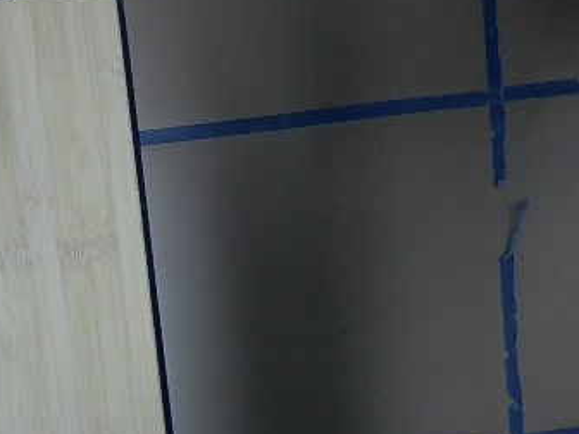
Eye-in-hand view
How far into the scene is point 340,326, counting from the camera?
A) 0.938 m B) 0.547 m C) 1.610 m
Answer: B) 0.547 m
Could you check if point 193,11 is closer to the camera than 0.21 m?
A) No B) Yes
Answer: A) No
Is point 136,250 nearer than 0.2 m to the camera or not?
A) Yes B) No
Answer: B) No
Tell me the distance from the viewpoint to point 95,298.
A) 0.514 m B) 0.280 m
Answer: A) 0.514 m
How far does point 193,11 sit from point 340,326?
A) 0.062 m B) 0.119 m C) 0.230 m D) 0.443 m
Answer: C) 0.230 m
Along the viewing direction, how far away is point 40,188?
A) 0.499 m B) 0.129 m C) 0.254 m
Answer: A) 0.499 m
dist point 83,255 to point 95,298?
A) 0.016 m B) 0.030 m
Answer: B) 0.030 m
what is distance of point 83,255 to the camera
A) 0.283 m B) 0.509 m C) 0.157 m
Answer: B) 0.509 m
